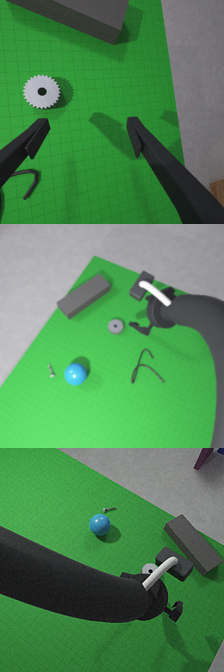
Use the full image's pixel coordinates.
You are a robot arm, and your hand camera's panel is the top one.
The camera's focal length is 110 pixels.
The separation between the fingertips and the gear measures 8.6 centimeters.
